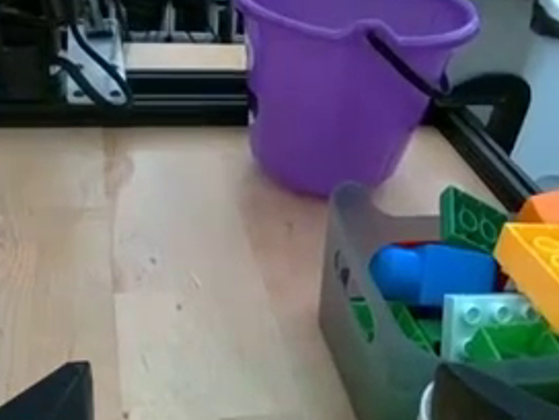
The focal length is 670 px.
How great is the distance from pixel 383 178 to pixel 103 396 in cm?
26.8

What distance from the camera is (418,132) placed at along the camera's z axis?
61.5cm

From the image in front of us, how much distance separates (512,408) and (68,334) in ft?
1.001

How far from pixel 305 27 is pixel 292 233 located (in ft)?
0.440

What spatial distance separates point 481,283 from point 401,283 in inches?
1.58

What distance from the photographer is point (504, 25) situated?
3.470m

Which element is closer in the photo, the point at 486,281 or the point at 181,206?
the point at 486,281

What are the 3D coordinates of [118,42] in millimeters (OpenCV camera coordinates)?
(-151, -155, 628)

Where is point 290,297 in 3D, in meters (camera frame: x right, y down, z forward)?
(0.006, 0.053, 0.405)

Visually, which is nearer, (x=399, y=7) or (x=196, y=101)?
(x=399, y=7)

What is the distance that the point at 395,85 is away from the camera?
0.429 meters

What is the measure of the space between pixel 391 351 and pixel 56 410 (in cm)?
21.7

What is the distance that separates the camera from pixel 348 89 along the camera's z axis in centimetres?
42.8

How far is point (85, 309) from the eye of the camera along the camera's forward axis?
1.214ft

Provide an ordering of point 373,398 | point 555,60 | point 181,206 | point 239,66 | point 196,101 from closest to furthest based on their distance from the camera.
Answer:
point 373,398, point 181,206, point 196,101, point 239,66, point 555,60

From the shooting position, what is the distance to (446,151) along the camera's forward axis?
0.595 meters

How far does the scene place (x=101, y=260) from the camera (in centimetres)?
40.9

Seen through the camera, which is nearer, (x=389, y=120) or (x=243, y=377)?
(x=243, y=377)

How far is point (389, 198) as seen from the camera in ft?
1.697

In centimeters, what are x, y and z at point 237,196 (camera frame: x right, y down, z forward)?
(-3.2, -0.9, 49.1)

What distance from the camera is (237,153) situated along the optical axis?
543mm

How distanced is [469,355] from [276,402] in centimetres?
9.6

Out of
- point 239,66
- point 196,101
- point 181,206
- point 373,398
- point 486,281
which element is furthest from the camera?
point 239,66
